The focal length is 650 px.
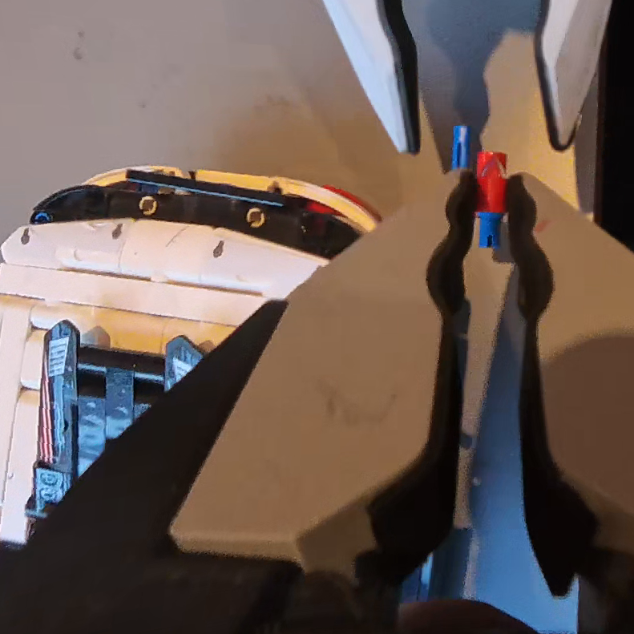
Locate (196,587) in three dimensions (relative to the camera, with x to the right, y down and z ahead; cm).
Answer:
(-0.9, 2.5, 6.9)

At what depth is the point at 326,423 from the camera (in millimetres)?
81

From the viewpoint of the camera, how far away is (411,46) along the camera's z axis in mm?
153

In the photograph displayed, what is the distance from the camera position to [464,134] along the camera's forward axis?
15.9 centimetres

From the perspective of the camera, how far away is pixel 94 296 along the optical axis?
0.19 metres

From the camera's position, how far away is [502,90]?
0.670 feet

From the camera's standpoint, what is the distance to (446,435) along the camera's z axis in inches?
3.02

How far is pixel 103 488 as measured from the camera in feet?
0.26

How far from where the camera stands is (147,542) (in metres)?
0.07

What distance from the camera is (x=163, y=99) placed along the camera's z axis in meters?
0.27
